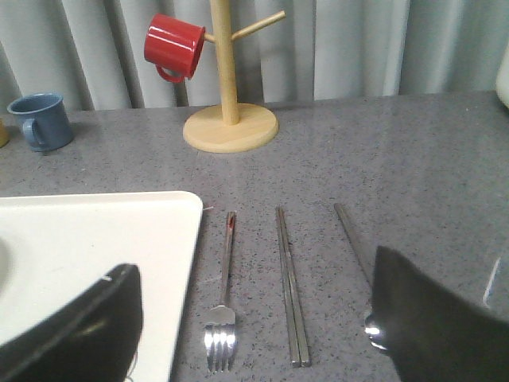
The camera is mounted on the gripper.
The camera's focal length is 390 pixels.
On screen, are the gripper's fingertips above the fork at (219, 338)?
Yes.
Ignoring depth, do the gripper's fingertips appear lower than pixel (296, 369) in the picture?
No.
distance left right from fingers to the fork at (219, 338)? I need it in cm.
Left: 3.0 centimetres.
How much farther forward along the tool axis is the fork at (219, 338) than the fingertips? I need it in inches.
6.1 inches.
